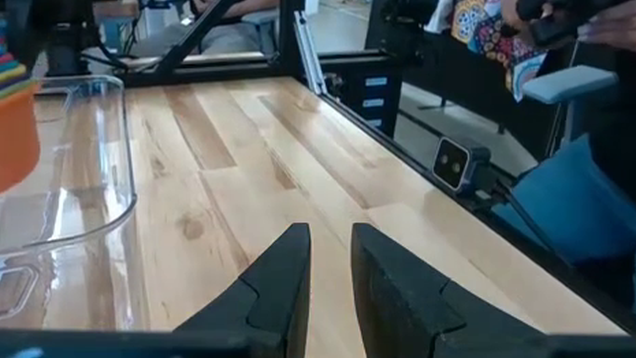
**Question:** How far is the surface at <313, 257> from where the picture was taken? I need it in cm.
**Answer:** Roughly 35.3 centimeters from the viewpoint.

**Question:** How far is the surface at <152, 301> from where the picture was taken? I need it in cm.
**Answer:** Roughly 29.9 centimeters from the viewpoint.

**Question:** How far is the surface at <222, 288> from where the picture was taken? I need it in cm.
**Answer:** Roughly 31.5 centimeters from the viewpoint.

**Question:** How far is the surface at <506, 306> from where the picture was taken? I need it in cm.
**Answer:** Roughly 31.9 centimeters from the viewpoint.

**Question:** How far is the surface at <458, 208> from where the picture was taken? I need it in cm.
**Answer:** Roughly 43.2 centimeters from the viewpoint.

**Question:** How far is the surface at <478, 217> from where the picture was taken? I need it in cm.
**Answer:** Roughly 42.0 centimeters from the viewpoint.

